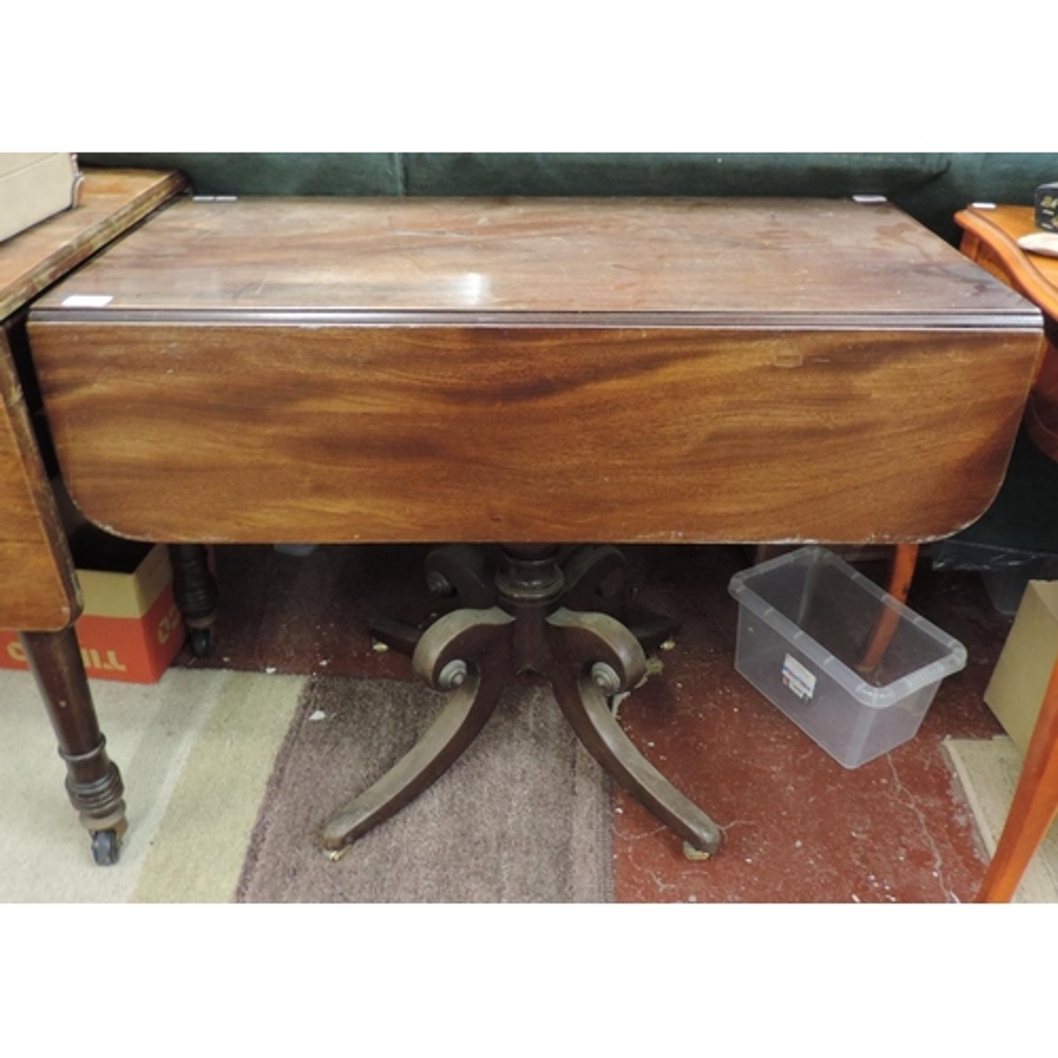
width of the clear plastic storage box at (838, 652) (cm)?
The clear plastic storage box at (838, 652): about 19.1cm.
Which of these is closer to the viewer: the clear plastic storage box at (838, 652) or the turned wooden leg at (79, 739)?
The turned wooden leg, by the look of it.
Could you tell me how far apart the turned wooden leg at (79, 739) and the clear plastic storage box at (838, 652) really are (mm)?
I get 917mm.
